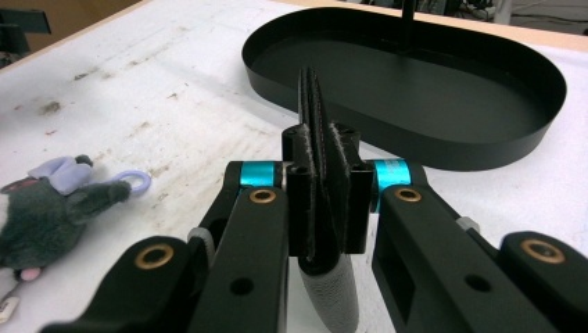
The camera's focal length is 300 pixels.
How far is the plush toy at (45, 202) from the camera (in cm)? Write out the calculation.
Actual size ≈ 5.5 cm
Edge pixels: (25, 178), (77, 242)
Size in pixels = sqrt((77 - 25)^2 + (242 - 178)^2) = 82 px
Distance from the camera = focal length * actual size / size in pixels = 300 * 5.5 / 82 = 20.1 cm
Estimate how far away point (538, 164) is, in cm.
21.5
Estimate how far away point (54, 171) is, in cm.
21.9
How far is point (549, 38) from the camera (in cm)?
33.9
